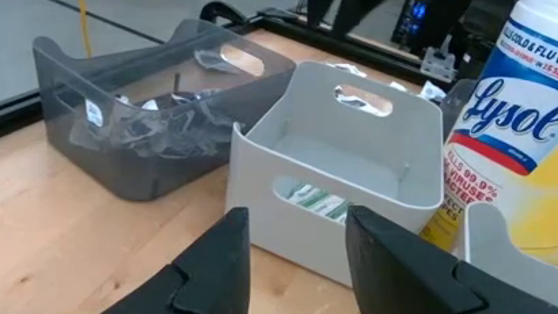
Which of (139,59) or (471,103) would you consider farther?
(139,59)

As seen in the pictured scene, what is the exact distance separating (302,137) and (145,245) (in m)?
0.218

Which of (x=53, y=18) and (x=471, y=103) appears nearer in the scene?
(x=471, y=103)

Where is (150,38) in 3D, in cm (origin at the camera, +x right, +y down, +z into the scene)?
(-79.3, -72.5, 263.3)

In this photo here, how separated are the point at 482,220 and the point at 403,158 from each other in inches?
6.12

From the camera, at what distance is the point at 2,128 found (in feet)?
1.110

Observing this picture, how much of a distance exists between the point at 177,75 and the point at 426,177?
26.9 centimetres

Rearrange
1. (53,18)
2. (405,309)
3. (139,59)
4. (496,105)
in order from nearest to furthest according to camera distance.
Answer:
(405,309), (496,105), (139,59), (53,18)

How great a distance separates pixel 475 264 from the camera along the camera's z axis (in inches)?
11.69

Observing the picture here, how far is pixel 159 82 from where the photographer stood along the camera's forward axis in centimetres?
44.1

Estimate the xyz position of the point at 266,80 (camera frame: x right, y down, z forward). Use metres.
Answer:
(-0.011, -0.064, 0.365)

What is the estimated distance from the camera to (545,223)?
0.927 feet

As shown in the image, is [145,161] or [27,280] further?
[145,161]

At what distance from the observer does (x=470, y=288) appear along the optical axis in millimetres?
67

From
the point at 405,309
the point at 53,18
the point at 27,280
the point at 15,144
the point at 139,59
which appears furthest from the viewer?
the point at 53,18

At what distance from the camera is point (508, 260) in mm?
290

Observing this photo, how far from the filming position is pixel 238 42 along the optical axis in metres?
0.437

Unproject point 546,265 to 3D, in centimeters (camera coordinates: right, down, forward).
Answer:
(16.7, 6.8, 28.4)

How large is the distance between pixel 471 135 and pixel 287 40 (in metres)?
0.511

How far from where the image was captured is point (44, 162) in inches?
12.76

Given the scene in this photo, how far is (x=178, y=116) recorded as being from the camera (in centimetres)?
29.2

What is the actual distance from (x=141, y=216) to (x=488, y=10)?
57.3 centimetres

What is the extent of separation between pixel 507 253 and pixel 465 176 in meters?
0.054
